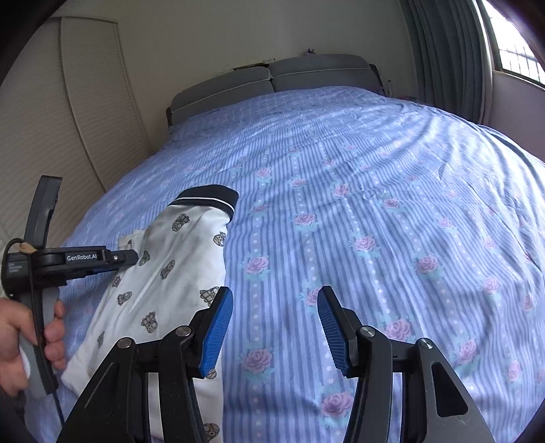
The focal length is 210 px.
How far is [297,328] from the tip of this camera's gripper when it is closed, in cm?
3.8

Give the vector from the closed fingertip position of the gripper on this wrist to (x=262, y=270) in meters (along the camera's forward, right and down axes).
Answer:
(0.060, -0.013, -0.004)

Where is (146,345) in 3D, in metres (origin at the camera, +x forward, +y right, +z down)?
(0.067, -0.054, 0.046)

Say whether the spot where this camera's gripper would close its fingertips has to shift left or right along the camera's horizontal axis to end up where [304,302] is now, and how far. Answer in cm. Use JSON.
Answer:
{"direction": "right", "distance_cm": 2.1}

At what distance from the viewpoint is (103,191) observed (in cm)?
116.6

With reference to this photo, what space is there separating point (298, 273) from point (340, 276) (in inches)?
1.42

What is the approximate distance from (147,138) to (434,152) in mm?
2389

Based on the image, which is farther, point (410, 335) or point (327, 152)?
point (327, 152)

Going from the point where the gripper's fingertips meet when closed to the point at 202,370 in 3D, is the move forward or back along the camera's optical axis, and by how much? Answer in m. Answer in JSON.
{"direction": "back", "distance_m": 0.069}

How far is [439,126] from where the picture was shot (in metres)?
0.41

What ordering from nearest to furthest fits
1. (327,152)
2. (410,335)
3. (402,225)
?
1. (410,335)
2. (402,225)
3. (327,152)

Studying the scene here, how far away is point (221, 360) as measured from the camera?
136mm

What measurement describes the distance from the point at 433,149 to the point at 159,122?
2.26m

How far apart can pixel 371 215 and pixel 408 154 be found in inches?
7.32

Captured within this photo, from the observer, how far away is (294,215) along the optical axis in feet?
0.77

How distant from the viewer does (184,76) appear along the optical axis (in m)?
1.43

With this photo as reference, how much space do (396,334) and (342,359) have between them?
0.08 m

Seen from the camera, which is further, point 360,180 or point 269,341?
point 360,180

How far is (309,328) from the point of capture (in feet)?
0.46

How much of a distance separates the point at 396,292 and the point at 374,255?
0.04 m

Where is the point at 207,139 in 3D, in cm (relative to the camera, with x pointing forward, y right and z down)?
(75.6, -27.4, -38.3)

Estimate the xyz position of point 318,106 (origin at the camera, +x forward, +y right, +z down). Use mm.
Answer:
(865, 211, -621)

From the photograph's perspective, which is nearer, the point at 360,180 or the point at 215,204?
the point at 215,204

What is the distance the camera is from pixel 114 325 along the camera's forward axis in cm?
15.6

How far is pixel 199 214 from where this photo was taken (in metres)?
0.21

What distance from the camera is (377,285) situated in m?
0.15

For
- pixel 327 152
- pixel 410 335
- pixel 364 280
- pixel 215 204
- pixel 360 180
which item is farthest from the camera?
pixel 327 152
